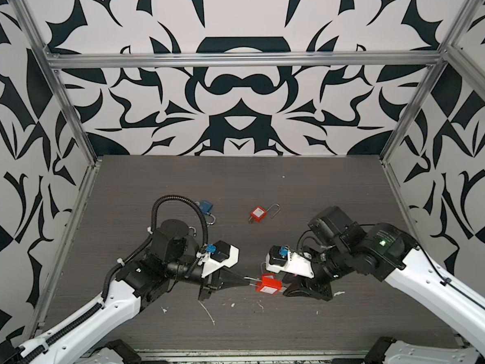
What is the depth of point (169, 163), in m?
1.256
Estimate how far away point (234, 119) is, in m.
1.161
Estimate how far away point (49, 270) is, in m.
0.988
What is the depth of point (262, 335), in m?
0.825
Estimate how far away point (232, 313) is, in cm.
86.5
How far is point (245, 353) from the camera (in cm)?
80.6
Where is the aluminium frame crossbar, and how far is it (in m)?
(426, 60), 0.981 m
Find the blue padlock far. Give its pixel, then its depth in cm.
(205, 206), 107.8 cm
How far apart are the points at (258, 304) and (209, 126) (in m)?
0.666
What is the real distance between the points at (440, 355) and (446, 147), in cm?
67.4
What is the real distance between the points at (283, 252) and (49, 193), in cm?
81.0
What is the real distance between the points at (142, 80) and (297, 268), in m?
0.794
